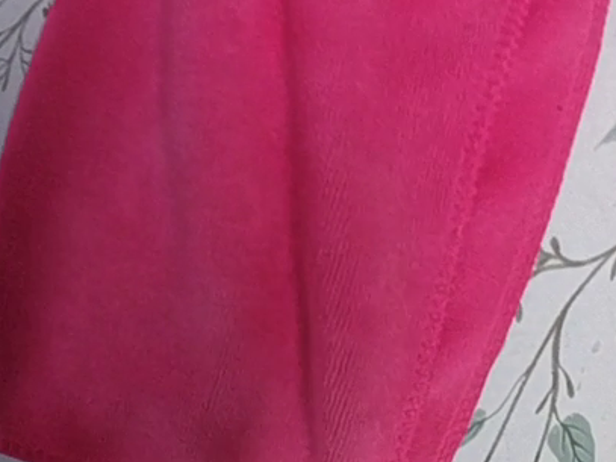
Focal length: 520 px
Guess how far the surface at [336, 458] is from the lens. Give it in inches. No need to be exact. 5 inches
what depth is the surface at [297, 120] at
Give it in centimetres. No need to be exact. 13 centimetres
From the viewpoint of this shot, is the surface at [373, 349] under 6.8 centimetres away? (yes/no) No
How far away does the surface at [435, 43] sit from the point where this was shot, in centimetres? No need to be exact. 13 centimetres
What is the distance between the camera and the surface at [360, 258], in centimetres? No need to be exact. 13 centimetres
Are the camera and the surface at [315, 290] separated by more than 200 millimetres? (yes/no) No
